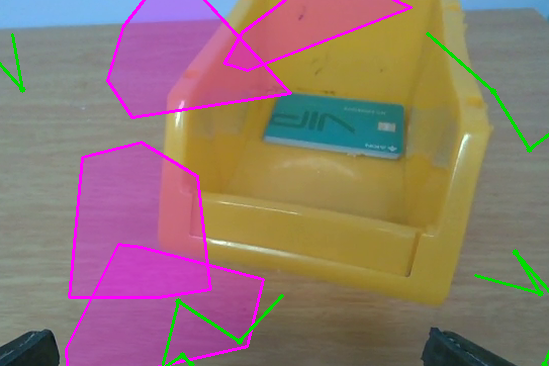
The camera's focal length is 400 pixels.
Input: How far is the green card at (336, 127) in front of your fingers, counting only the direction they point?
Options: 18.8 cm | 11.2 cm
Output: 18.8 cm
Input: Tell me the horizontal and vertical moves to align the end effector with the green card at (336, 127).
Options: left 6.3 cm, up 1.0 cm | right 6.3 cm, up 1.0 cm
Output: right 6.3 cm, up 1.0 cm
